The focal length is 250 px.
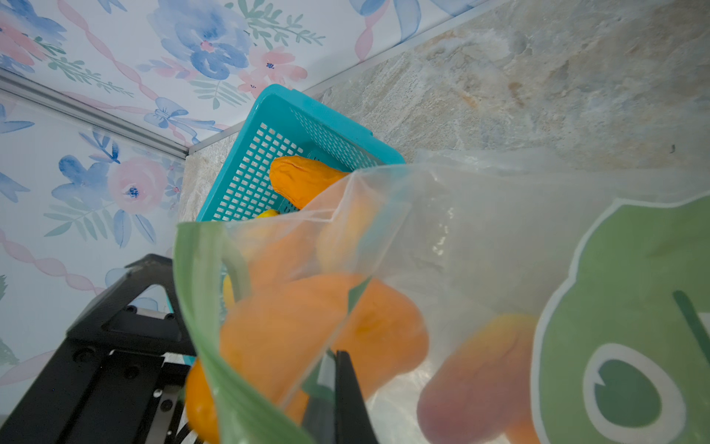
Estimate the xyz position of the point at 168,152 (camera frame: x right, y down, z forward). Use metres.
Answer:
(-0.474, -0.181, 0.691)

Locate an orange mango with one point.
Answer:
(307, 322)

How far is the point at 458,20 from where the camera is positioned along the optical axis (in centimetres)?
32.8

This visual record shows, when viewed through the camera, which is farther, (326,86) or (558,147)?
(326,86)

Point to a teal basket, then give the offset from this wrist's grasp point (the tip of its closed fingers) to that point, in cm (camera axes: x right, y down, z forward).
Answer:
(307, 112), offset (-3.8, -16.9, 19.3)

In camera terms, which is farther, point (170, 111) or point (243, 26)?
point (170, 111)

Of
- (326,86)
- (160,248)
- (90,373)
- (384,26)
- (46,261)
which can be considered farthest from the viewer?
(160,248)

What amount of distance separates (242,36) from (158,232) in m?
0.543

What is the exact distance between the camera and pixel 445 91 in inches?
12.44

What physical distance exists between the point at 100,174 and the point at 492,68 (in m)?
0.809

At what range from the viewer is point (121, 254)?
0.613 meters

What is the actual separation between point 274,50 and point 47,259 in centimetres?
61.2

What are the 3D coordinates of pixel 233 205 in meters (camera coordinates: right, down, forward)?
(-0.168, -0.025, 0.393)

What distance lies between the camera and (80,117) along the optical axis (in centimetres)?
55.0

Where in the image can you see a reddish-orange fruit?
[472, 377]

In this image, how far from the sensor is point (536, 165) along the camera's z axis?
24.9cm

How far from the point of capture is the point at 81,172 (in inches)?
22.20

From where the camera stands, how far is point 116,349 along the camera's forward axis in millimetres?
140

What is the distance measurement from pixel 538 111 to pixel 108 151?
846 mm

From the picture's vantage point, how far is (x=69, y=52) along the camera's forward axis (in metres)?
0.425
